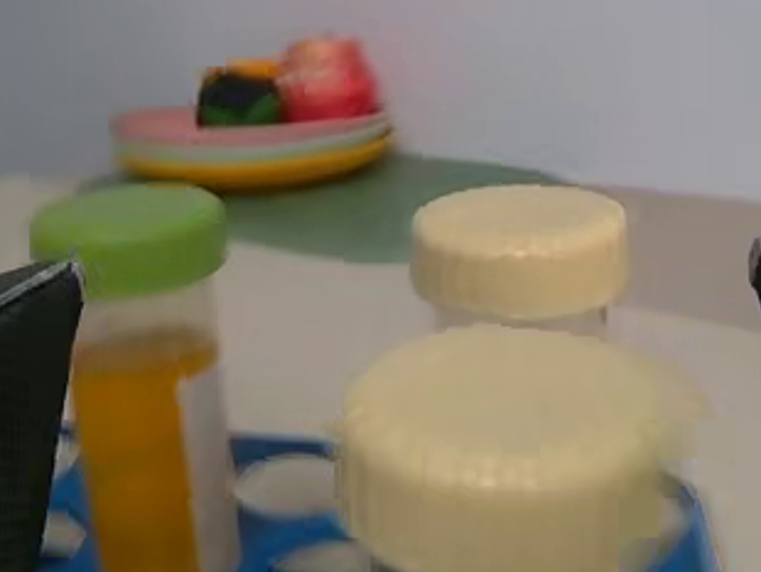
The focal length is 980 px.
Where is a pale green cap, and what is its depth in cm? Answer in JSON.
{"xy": [143, 241], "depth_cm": 15.8}
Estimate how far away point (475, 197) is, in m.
0.159
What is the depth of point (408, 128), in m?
0.767
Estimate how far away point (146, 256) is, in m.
0.159
